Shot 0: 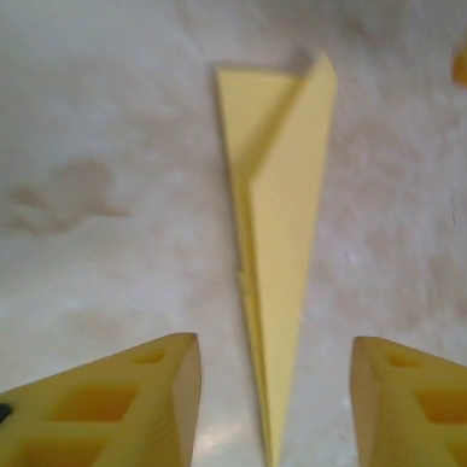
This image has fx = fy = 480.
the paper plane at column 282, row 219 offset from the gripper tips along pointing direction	13 cm
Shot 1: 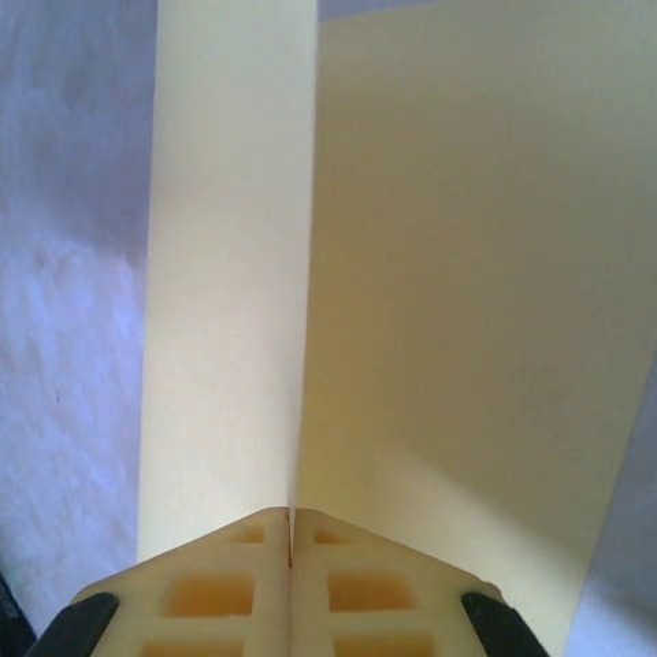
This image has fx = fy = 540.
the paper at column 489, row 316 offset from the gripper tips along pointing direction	2 cm
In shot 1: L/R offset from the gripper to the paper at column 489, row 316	Right 4 cm
